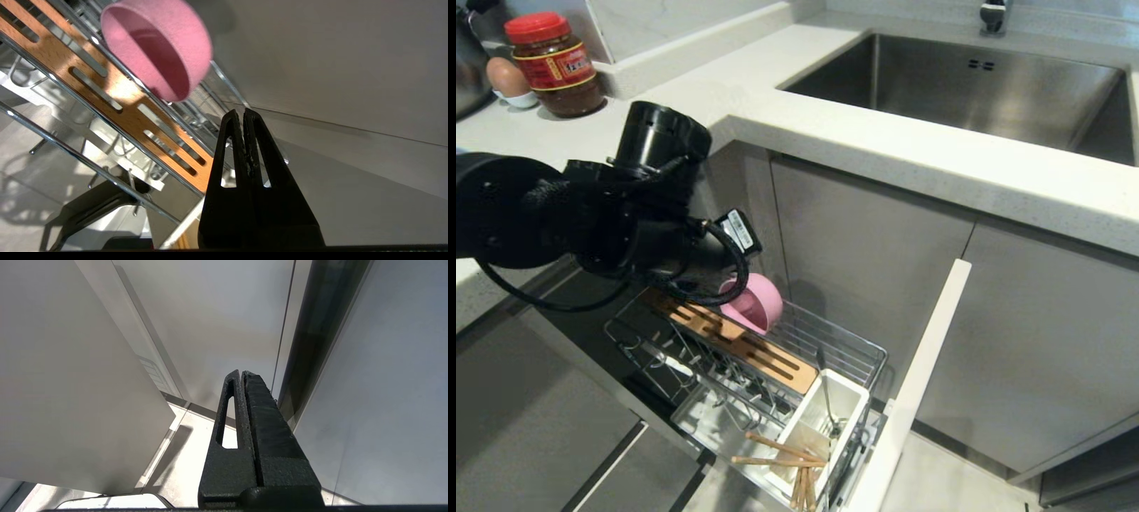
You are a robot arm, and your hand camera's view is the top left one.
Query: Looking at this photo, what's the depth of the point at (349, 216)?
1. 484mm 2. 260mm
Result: 2.
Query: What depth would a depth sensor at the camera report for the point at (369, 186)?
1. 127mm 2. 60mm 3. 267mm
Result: 3.
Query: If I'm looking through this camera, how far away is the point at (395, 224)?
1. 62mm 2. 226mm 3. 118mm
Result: 2.
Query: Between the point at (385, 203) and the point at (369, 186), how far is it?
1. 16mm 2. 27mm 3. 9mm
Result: 2.
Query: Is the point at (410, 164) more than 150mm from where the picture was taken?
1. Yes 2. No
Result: 1.
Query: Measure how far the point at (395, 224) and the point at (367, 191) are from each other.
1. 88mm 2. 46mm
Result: 2.
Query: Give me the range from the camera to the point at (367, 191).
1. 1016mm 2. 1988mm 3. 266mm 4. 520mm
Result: 3.
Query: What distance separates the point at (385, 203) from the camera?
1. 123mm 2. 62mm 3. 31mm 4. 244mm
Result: 4.
